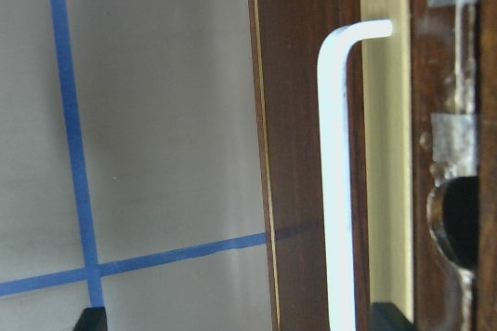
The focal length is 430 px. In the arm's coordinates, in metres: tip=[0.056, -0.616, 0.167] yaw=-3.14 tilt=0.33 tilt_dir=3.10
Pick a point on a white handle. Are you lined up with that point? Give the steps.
White handle: at (335, 194)
Going straight down, the gripper lands at: (142, 207)
Error right in the image ≈ 0.061 m
Error up in the image ≈ 0.035 m
Image right, in the arm's axes = (cos(yaw), sin(yaw)) = (cos(-3.14), sin(-3.14)) = (-1.000, -0.002)
Image up, in the arm's axes = (-sin(yaw), cos(yaw)) = (0.002, -1.000)
Move = error right × image right + error up × image up = 0.061 × (-1.000, -0.002) + 0.035 × (0.002, -1.000) = (-0.061, -0.035) m
Goal = tip + move = (0.056, -0.616) + (-0.061, -0.035) = (-0.005, -0.651) m
Distance to move = √((-0.061)² + (-0.035)²) = 0.070 m
Lined up (within 0.02 m)? 0.070 ≥ 0.02, so no
